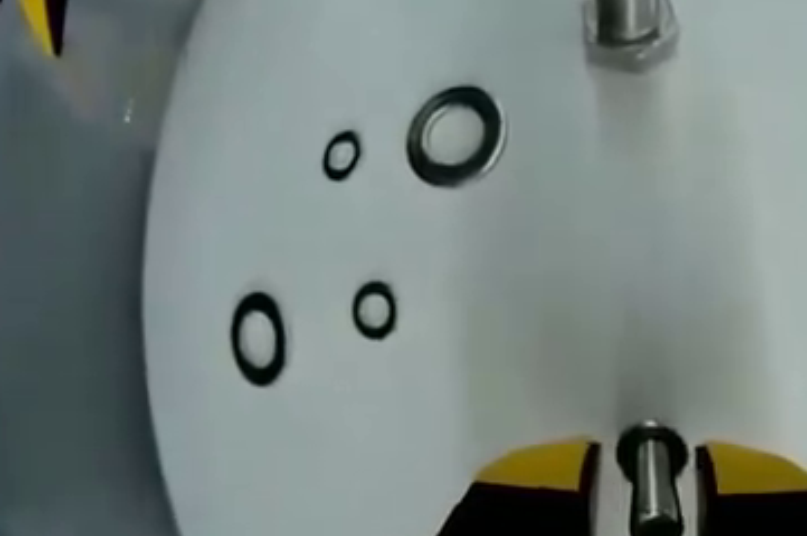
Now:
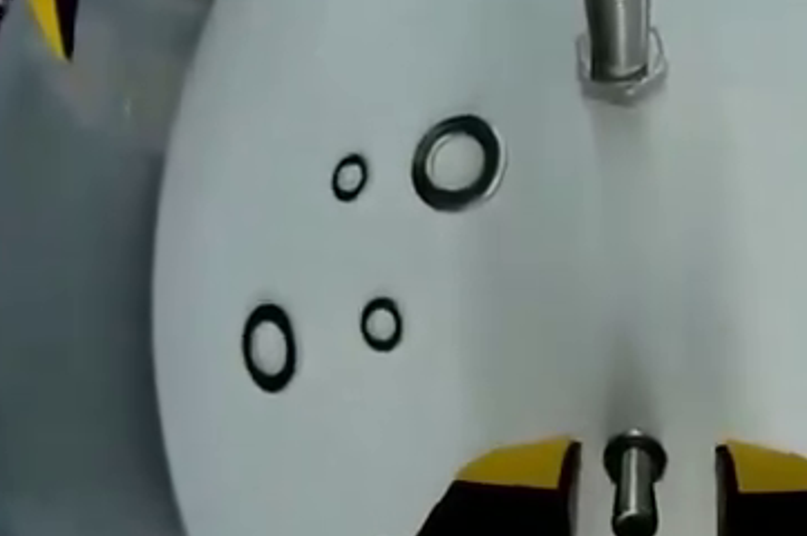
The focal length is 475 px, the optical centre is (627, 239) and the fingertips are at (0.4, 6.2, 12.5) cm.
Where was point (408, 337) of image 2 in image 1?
[402, 324]
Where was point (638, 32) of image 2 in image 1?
out of view
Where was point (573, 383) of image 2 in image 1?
[579, 373]
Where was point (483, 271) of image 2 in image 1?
[482, 250]
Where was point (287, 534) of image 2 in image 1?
out of view
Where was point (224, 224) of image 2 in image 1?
[215, 212]
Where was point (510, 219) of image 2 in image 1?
[511, 196]
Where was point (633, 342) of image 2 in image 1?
[644, 328]
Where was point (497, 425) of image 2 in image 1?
[496, 419]
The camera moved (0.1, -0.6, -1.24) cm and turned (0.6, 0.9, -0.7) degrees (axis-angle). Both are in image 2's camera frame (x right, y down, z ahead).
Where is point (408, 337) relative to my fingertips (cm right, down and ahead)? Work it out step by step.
Same point in image 1: (402, 324)
Lens distortion: large, but it mostly cancels out here
Without the rotation = (402, 324) rotated by (-0.6, -0.9, 0.7) degrees = (391, 327)
Parallax in x = 391 − 408 = -17 px
Pixels from centre = 391 − 627 = -236 px
Depth = (focal length × move right − pixels from centre × move ahead) / parallax = (475 × 0.1 − (-236) × (-1.24)) / (-17) = (47.5 − 292.64) / (-17) = -245.14 / (-17) = 14.4 cm
Right of the camera ≈ -7.2 cm
Down from the camera ≈ 3.3 cm
From the fingertips = (right, down, depth) − fingertips = (-7.2, 3.3, 14.4) − (0.4, 6.2, 12.5) = (-7.6, -2.9, 1.9) cm
If I closed now, would that point be between the fingertips? no
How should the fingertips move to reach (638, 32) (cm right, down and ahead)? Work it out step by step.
Same point in image 1: out of view, so can't triangulate
Estimated depth ≈ 13.4 cm
Right of the camera ≈ 0.3 cm
Down from the camera ≈ -6.3 cm
From the fingertips = (right, down, depth) − fingertips = (0.3, -6.3, 13.4) − (0.4, 6.2, 12.5) = (-0.1, -12.5, 0.9) cm
If I closed now, would that point be between the fingertips? no
